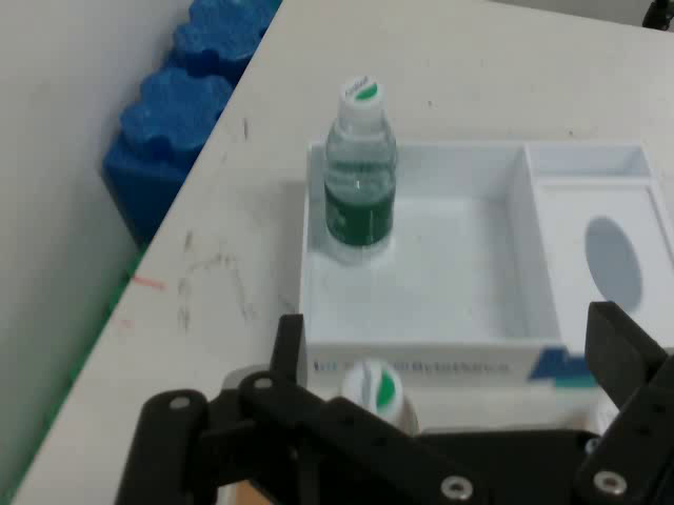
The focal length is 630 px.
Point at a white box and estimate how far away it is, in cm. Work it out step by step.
Pixel: (478, 294)
Edges: (487, 142), (487, 383)
Size in pixels = 383 - 142 = 241 px
Actual size ~ 21.0 cm
Distance from the camera = focal length * actual size / size in pixels = 630 * 21.0 / 241 = 54.9 cm
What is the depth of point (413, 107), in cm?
70.6
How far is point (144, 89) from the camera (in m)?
0.768
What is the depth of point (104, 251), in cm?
82.4
